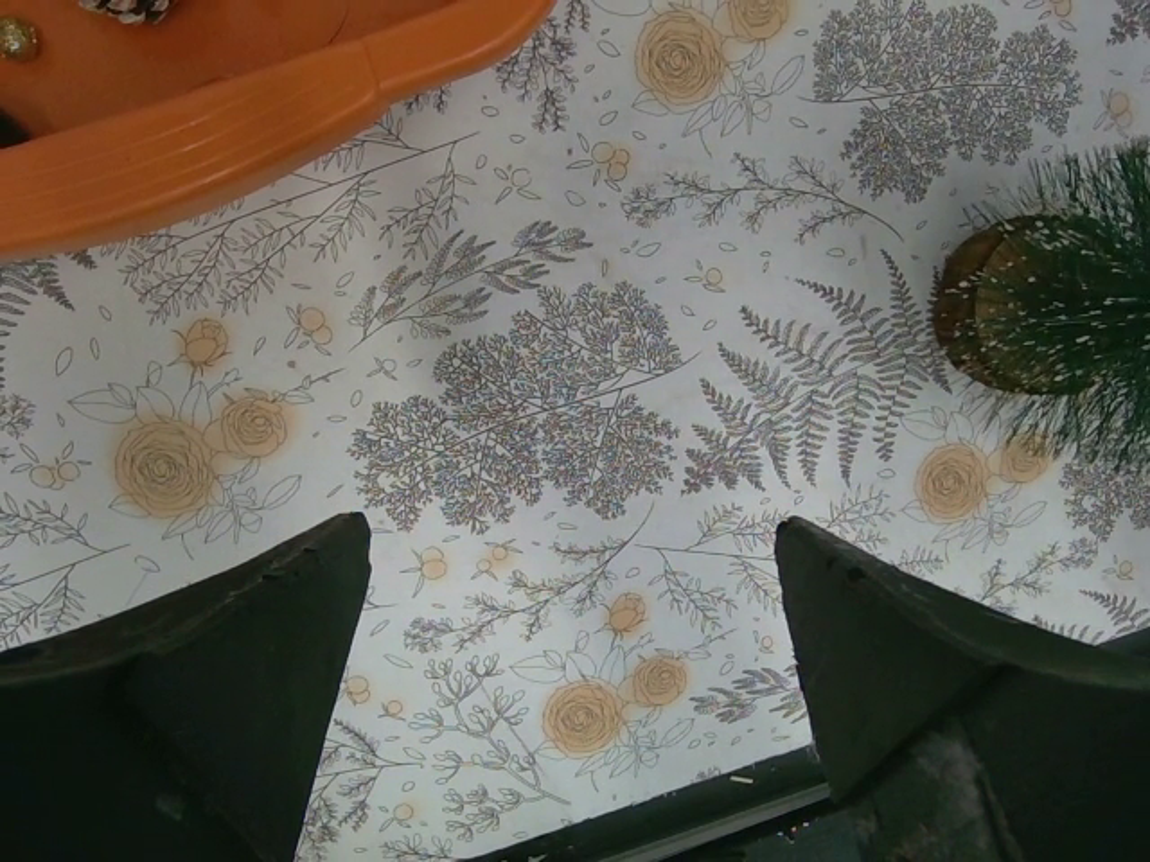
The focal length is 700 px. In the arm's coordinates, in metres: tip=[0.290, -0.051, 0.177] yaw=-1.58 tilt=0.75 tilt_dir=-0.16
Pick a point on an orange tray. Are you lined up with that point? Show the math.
Orange tray: pixel (166, 121)
Going straight down, the gripper lands at: (522, 433)
Offset right in the picture ≈ -0.098 m
Offset up in the picture ≈ 0.094 m
Picture right, in the arm's axes = (cos(yaw), sin(yaw)) = (cos(-1.58), sin(-1.58)) = (-0.009, -1.000)
Picture up, in the arm's axes = (-sin(yaw), cos(yaw)) = (1.000, -0.009)
Move = offset right × picture right + offset up × picture up = -0.098 × (-0.009, -1.000) + 0.094 × (1.000, -0.009) = (0.095, 0.097) m
Target = tip + move = (0.290, -0.051) + (0.095, 0.097) = (0.385, 0.046) m
Length of the move = √(0.095² + 0.097²) = 0.136 m
Lined up (within 0.02 m)? 0.136 ≥ 0.02, so no
